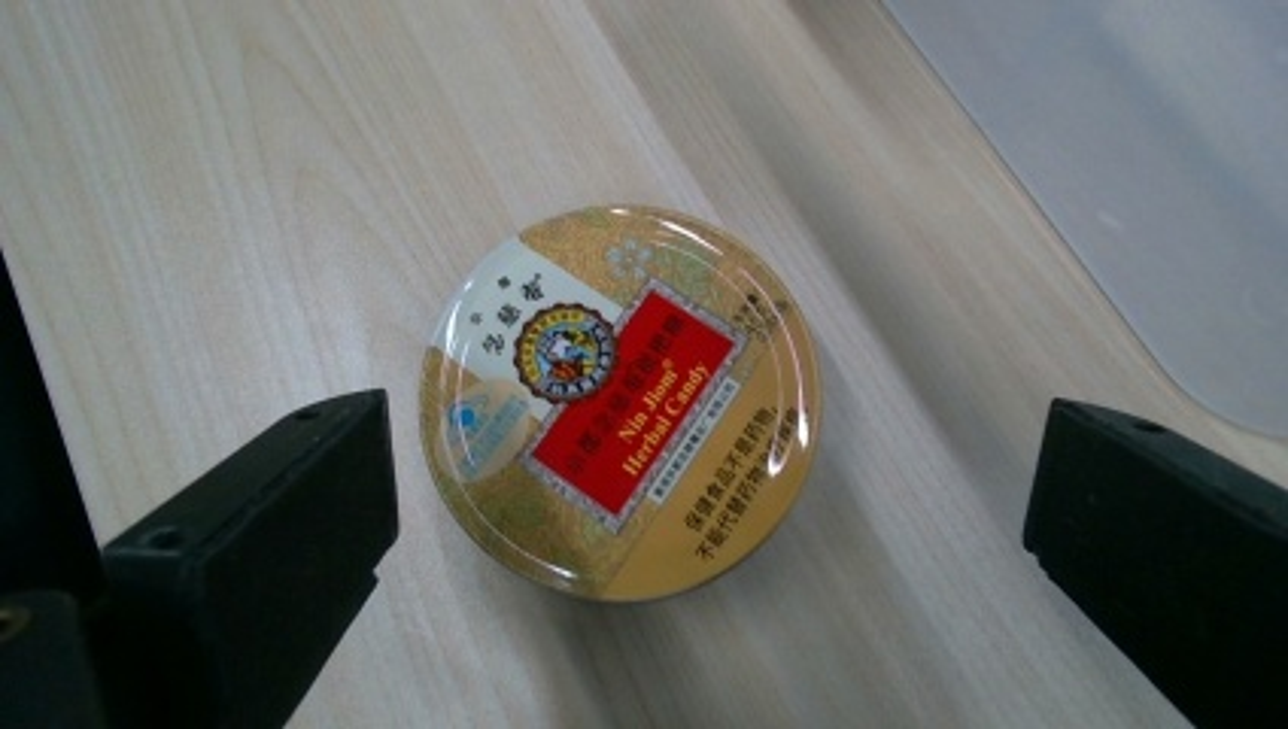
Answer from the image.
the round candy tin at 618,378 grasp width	6.8 cm.
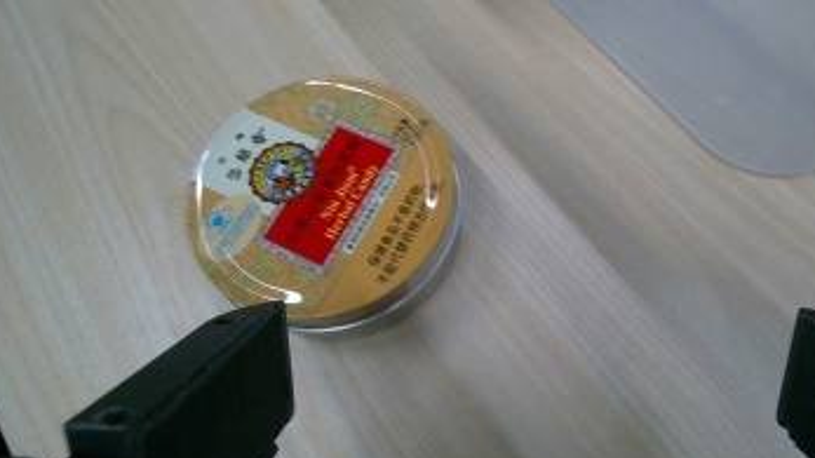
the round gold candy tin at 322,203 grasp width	6.8 cm.
